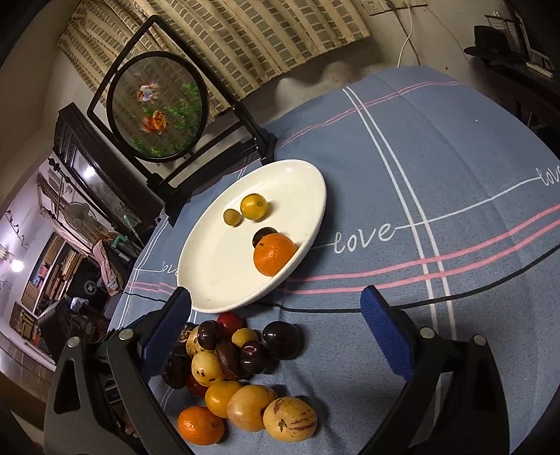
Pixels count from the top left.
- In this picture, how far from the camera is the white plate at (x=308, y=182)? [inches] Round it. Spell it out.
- eleven inches
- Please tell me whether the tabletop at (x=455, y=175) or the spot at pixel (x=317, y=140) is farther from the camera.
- the spot at pixel (x=317, y=140)
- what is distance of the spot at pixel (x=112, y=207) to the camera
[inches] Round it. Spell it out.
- fifty-eight inches
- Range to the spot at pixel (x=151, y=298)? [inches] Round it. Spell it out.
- fifteen inches
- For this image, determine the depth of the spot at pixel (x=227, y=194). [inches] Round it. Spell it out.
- fifteen inches
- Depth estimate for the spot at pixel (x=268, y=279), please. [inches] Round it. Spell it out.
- nine inches
